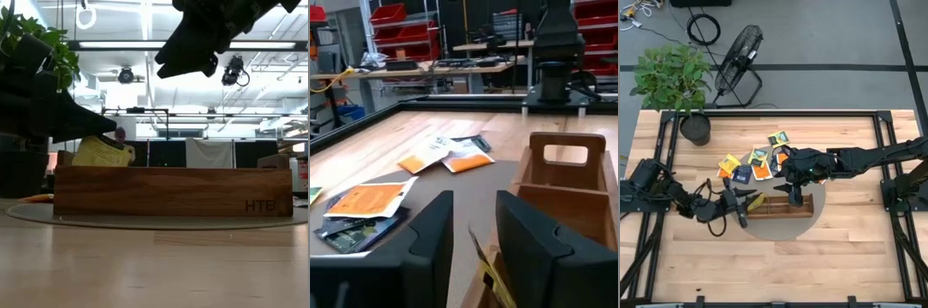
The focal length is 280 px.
- Measured only along the gripper's pointing direction, how far away from the fingertips is the packet seen at column 491, row 274 (millimetres)?
- 17 millimeters
- How far is the packet seen at column 491, row 274 displaced sideways from the gripper fingers (millimetres)?
- Right 11 millimeters
